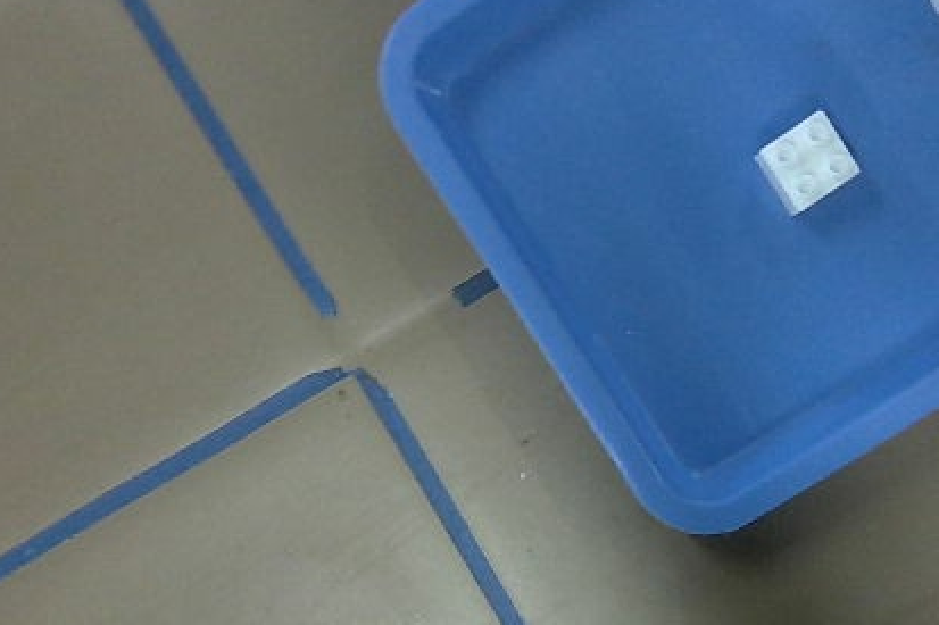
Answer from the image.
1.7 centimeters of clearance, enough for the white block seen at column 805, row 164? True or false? false
